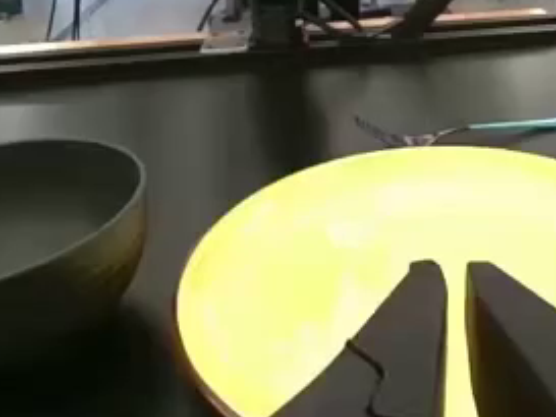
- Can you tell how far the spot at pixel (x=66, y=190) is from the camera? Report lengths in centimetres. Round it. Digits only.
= 40
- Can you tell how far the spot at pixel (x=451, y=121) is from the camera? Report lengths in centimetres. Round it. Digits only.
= 54
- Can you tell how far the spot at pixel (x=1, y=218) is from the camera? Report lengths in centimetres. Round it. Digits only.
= 40
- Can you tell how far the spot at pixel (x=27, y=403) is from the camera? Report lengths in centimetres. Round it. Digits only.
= 33
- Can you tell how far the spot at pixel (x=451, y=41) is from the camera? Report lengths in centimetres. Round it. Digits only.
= 70
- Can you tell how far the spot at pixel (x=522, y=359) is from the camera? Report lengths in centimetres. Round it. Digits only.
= 7
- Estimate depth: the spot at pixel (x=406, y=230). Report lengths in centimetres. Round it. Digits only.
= 39
